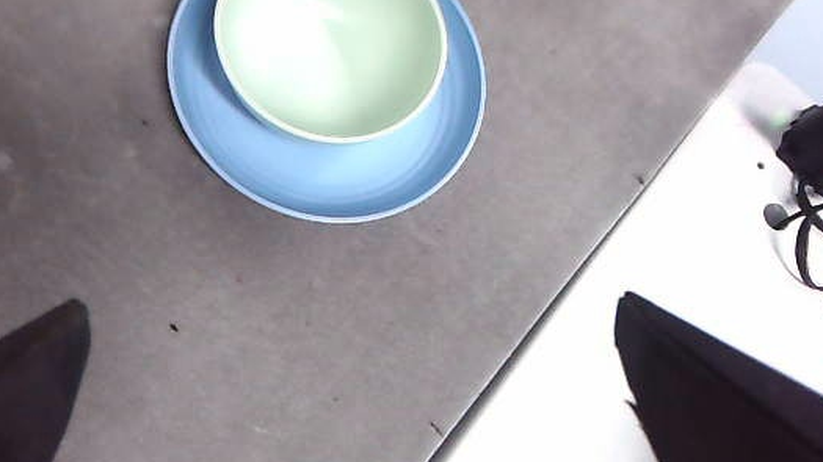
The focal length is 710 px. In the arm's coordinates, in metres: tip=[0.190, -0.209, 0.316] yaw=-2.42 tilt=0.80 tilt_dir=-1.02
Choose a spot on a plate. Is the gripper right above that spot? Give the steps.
Plate: at (326, 176)
Where the gripper would land: (267, 419)
Gap right in the image: about 0.030 m
Gap up in the image: about 0.140 m
Image right, in the arm's axes = (cos(yaw), sin(yaw)) = (cos(-2.42), sin(-2.42)) = (-0.751, -0.661)
Image up, in the arm's axes = (-sin(yaw), cos(yaw)) = (0.661, -0.751)
Move = gap right * image right + gap up * image up = 0.030 * (-0.751, -0.661) + 0.140 * (0.661, -0.751) = (0.070, -0.125) m
Target = tip + move = (0.190, -0.209) + (0.070, -0.125) = (0.260, -0.334) m
Distance to move = sqrt(0.070^2 + (-0.125)^2) = 0.143 m
Lined up (within 0.02 m)? 0.143 >= 0.02, so no
